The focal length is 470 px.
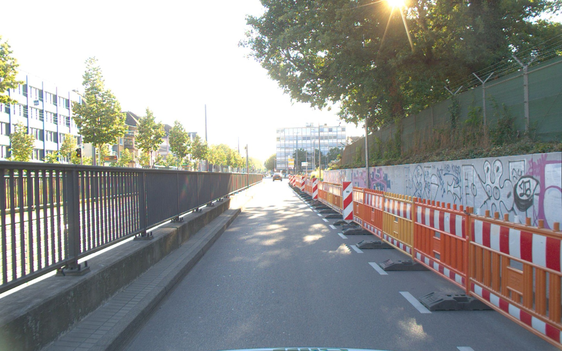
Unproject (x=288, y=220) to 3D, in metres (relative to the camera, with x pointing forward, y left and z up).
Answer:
(15.44, -0.10, -1.49)

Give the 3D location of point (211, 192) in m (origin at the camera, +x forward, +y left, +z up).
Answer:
(14.40, 2.27, -0.58)

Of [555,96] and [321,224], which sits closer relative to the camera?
[555,96]

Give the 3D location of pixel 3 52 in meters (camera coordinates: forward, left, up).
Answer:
(13.79, 8.25, 3.35)

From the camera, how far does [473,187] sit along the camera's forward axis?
11.8m

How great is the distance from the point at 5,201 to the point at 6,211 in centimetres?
15

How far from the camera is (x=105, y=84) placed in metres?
23.8

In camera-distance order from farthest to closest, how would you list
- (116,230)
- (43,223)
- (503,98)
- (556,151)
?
1. (503,98)
2. (556,151)
3. (116,230)
4. (43,223)

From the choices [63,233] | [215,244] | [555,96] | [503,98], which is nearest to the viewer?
[63,233]

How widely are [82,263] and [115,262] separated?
0.43 m

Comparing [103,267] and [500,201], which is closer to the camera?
[103,267]

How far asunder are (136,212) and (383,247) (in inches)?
205

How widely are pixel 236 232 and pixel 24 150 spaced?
37485mm

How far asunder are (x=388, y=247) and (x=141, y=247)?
17.5 ft

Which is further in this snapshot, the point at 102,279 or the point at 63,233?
the point at 102,279

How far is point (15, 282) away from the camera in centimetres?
349

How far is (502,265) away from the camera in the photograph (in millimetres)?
4849

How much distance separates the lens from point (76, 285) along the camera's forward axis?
13.7 feet

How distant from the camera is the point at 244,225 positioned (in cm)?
1375

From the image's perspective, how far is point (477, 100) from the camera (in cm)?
1531

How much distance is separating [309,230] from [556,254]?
6.28 meters

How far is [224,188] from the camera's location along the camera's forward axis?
59.3ft

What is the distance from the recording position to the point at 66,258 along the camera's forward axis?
4.32 m
